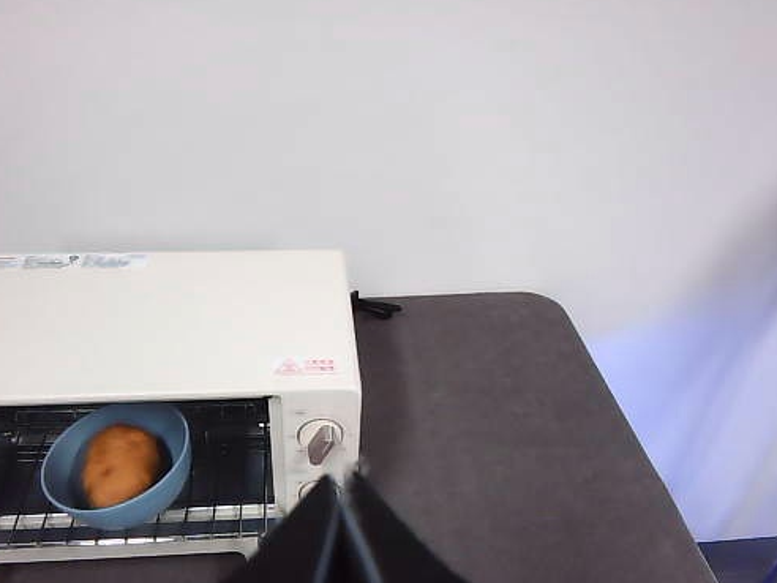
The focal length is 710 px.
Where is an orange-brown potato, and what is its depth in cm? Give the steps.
Location: (123, 458)
Opposite edges: (84, 466), (160, 466)
Size in the image = 160 - 84 = 76 px
True size: about 5.7 cm
Depth = focal length * true size / size in the image = 710 * 5.7 / 76 = 53.2 cm
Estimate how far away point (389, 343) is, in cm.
92.3
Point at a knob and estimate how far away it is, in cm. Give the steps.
Location: (318, 435)
Opposite edges: (302, 425), (331, 450)
Size in the image = sqrt((331 - 302)^2 + (450 - 425)^2) = 38 px
True size: about 3.1 cm
Depth = focal length * true size / size in the image = 710 * 3.1 / 38 = 57.9 cm
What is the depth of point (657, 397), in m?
1.231
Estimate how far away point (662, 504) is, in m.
0.737
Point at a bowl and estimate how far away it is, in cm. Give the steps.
Location: (160, 419)
Opposite edges: (41, 466), (190, 466)
Size in the image = 190 - 41 = 149 px
True size: about 11.4 cm
Depth = focal length * true size / size in the image = 710 * 11.4 / 149 = 54.3 cm
